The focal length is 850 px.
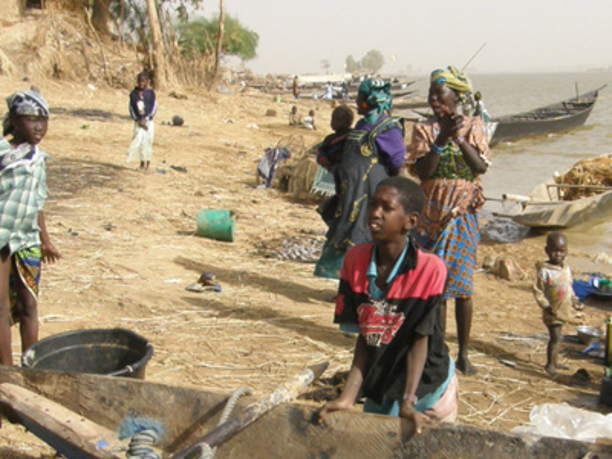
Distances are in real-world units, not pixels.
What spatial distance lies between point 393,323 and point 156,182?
926 cm

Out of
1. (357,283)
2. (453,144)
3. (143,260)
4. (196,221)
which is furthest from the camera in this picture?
(196,221)

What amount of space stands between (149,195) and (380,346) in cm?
829

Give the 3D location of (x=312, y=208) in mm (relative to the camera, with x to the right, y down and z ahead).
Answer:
(121, -277, 12365)

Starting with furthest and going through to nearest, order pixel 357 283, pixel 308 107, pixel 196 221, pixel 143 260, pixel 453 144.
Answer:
pixel 308 107
pixel 196 221
pixel 143 260
pixel 453 144
pixel 357 283

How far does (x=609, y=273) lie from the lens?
1019 cm

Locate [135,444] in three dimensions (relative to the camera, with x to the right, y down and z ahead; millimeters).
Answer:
(-609, 777, 3094)

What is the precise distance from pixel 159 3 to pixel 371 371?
29.5m

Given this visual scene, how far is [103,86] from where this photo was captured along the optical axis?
22.7 m

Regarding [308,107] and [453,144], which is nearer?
[453,144]

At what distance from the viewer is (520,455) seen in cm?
321

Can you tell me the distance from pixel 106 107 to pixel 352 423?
17.3 meters

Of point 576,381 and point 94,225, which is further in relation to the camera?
point 94,225

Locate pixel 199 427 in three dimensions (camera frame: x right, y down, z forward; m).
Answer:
(-0.46, 0.87, 3.76)

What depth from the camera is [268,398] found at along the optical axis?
11.7ft

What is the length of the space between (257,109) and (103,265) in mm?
19312

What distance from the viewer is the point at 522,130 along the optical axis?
25.7 metres

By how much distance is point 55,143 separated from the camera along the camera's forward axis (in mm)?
14727

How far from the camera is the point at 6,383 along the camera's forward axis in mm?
3833

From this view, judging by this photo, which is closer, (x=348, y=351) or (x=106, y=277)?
(x=348, y=351)

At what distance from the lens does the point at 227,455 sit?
3.87 meters

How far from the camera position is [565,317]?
20.0 feet

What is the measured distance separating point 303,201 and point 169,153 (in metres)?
3.53
